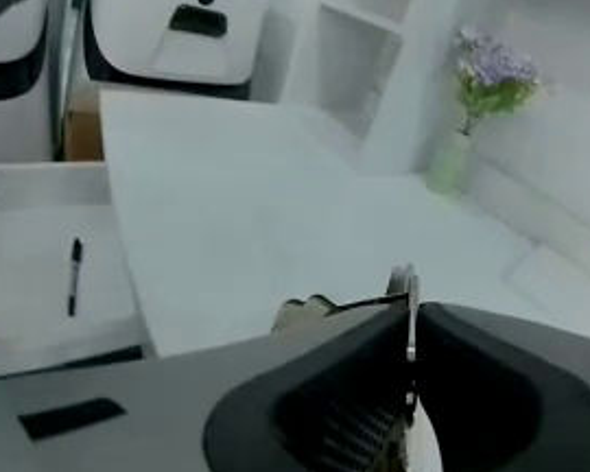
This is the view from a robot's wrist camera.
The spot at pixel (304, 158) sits 57 centimetres from the camera.
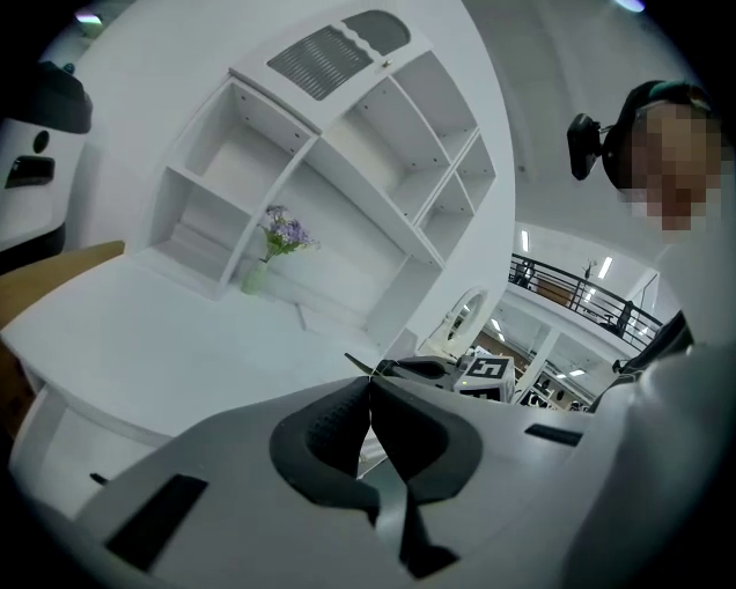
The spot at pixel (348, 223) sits 74 centimetres from the camera.
